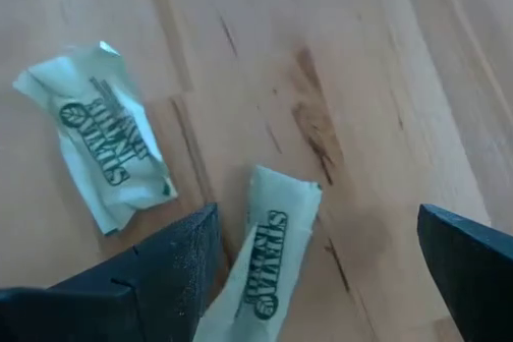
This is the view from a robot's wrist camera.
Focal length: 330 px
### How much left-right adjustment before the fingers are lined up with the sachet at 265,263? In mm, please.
Left 19 mm

